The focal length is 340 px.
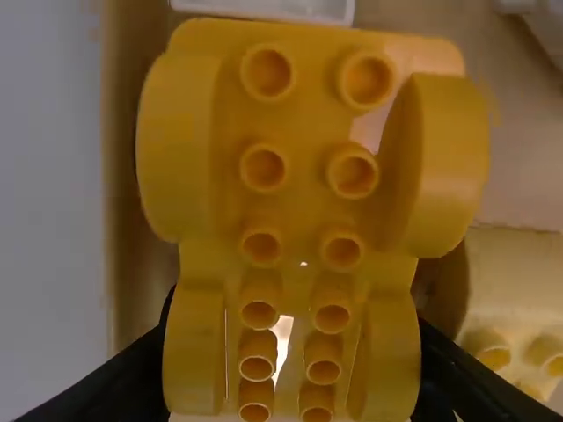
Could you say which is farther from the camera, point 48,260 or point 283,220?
point 48,260

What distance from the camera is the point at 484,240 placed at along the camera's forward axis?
8.4 centimetres

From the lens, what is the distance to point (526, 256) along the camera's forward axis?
0.085 m

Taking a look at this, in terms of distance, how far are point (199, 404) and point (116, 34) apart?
0.085 m

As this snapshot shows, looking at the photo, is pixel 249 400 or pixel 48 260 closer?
pixel 249 400

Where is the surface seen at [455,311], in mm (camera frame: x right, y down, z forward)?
(40, 23, 81)

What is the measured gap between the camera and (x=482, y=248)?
8.3cm

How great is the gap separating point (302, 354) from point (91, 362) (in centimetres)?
8.6

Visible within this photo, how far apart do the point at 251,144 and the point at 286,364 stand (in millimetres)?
55

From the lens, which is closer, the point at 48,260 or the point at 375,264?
the point at 375,264

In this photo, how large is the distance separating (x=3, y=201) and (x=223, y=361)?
79mm

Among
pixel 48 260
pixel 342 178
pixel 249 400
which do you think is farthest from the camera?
pixel 48 260

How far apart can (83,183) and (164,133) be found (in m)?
0.054

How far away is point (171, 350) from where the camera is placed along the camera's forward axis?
0.070m

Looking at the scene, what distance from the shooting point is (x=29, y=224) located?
10.0 cm

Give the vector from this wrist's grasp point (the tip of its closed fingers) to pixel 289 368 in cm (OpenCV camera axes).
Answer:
(0.0, 0.4, -1.0)

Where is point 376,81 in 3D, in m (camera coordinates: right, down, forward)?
(0.014, -0.022, 0.057)

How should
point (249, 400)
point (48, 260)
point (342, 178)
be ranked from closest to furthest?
point (342, 178) < point (249, 400) < point (48, 260)

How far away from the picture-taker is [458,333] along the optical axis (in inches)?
3.13

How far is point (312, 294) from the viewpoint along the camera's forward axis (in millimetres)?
75

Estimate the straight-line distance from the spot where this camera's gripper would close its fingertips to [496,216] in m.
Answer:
0.067

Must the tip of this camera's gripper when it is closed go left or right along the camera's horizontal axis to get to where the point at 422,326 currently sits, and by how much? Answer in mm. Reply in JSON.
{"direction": "right", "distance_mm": 32}

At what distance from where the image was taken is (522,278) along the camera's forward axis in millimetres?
82

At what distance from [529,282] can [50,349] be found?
0.492 feet

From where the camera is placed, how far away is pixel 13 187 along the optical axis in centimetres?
9.5

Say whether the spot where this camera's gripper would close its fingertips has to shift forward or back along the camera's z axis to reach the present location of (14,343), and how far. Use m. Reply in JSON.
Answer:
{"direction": "forward", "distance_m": 0.025}

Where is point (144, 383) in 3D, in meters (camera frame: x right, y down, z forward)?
(-0.031, 0.037, 0.074)
